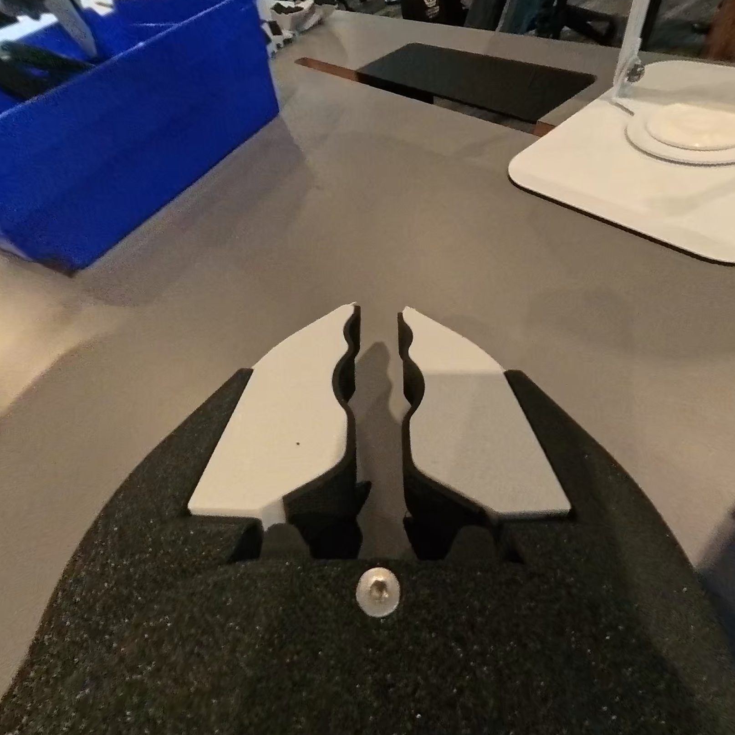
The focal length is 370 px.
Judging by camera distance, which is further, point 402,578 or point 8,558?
point 8,558

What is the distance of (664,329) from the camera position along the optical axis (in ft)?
0.566

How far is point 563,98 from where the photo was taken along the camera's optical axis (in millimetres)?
300

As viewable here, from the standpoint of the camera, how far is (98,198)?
27.8 centimetres

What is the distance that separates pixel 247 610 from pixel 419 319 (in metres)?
0.086

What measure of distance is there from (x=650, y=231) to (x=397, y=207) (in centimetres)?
15.9

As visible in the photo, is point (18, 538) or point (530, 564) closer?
point (530, 564)

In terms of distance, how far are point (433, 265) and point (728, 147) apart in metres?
0.204

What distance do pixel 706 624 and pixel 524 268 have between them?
0.625 ft

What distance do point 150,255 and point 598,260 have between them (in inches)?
12.39

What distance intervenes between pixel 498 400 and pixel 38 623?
0.202 m

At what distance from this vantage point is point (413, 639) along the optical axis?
0.154ft

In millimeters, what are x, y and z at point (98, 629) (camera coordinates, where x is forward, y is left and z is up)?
(52, 35, -34)

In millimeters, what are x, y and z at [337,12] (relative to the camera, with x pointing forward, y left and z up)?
(568, 49, 596)

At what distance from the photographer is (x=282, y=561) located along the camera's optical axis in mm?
58

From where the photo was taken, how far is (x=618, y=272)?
0.195 meters

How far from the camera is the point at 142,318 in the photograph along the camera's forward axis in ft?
0.819

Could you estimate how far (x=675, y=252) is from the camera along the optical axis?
0.195m

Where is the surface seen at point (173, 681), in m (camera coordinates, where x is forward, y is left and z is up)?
(0.045, 0.021, -0.035)

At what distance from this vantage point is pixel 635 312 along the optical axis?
0.591ft

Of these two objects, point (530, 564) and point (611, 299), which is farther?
point (611, 299)
